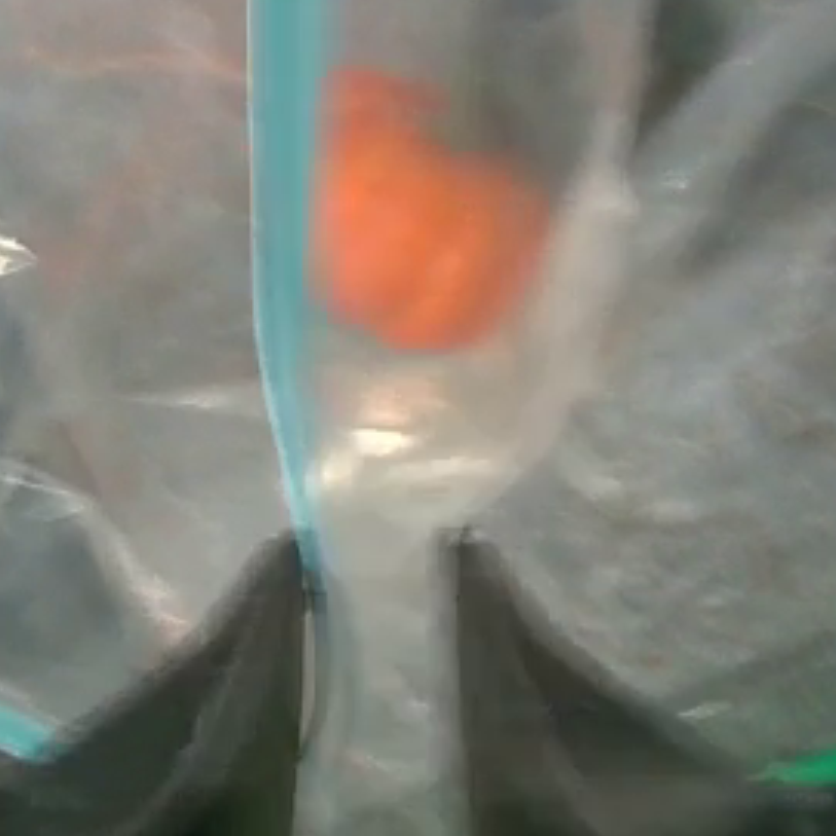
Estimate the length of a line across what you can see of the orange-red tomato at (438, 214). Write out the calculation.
Actual size: about 7.2 cm
Edges: (318, 203), (545, 224)
Size in the image = sqrt((545 - 318)^2 + (224 - 203)^2) = 228 px
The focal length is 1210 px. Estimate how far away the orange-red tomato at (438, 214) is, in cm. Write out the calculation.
Distance = focal length * actual size / size in the image = 1210 * 7.2 / 228 = 38.2 cm
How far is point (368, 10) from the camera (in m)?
0.381
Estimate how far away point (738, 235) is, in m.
0.340
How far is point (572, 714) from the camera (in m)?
0.091
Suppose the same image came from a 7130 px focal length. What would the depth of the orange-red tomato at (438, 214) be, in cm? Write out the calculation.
Distance = focal length * actual size / size in the image = 7130 * 7.2 / 228 = 225.2 cm
